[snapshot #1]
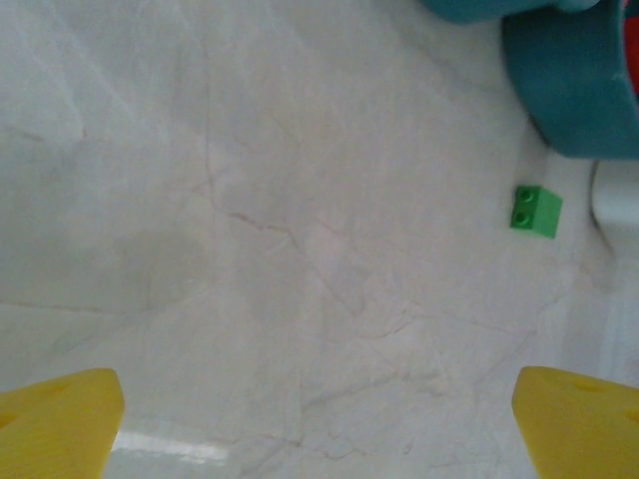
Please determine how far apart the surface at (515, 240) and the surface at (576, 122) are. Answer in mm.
87

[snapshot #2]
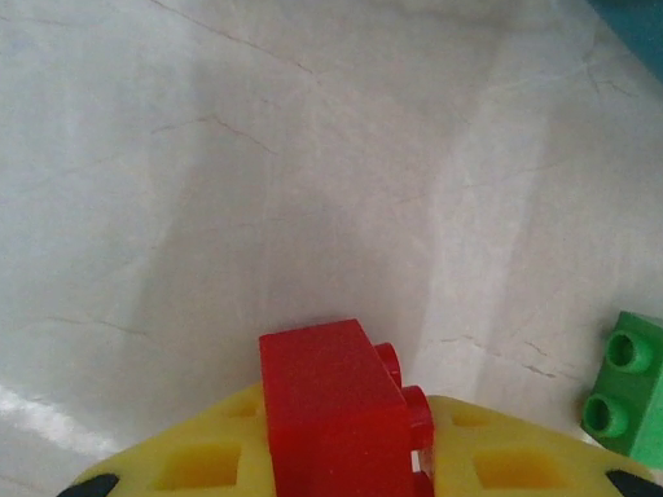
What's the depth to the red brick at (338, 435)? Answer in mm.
70

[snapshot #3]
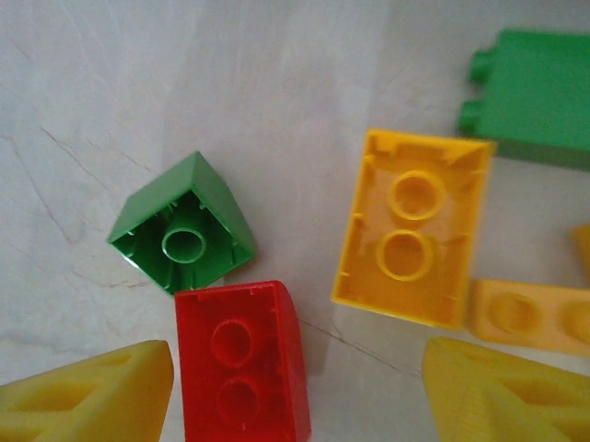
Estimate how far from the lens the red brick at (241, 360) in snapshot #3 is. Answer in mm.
99

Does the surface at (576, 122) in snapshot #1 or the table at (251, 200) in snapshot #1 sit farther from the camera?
surface at (576, 122) in snapshot #1

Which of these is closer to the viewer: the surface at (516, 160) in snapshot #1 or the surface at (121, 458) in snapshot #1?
surface at (121, 458) in snapshot #1

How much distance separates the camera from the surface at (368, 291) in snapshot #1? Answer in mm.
202

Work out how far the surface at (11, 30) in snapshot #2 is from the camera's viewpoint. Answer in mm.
81

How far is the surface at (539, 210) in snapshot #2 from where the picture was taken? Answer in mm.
109

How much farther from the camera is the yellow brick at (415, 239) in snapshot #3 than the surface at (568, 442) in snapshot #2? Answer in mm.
23

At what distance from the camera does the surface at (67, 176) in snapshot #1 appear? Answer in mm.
119

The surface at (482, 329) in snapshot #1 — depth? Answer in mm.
273

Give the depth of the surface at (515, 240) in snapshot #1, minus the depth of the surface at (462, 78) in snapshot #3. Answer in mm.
171

